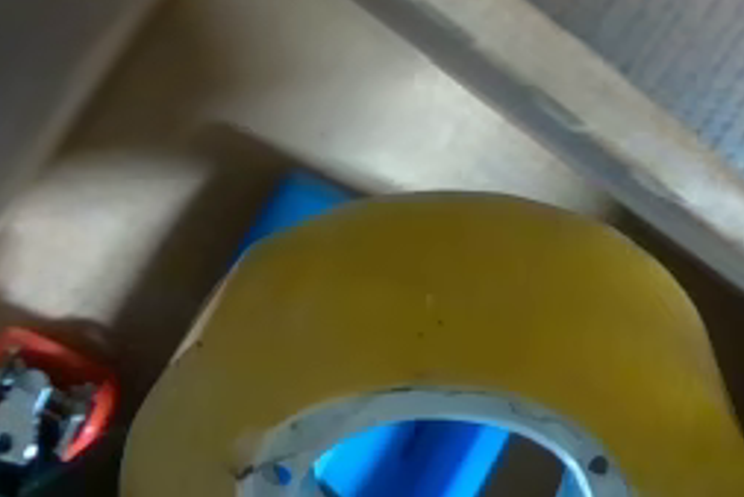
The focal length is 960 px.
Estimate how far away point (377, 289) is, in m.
0.077
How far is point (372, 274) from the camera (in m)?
0.078
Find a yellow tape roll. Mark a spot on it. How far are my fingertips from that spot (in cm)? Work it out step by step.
Where the fingertips would meet: at (413, 484), depth ~ 9.5 cm
Yellow tape roll: at (469, 307), depth ~ 7.6 cm
Forward = object depth - fingertip depth = 7.6 - 9.5 = -1.9 cm
Right of the fingertips ~ 0.5 cm
Down from the fingertips ~ -2.1 cm
Straight-line distance = sqrt(forward**2 + right**2 + down**2) = sqrt((-1.9)**2 + 0.5**2 + (-2.1)**2) = 2.9 cm
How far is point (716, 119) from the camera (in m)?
0.175
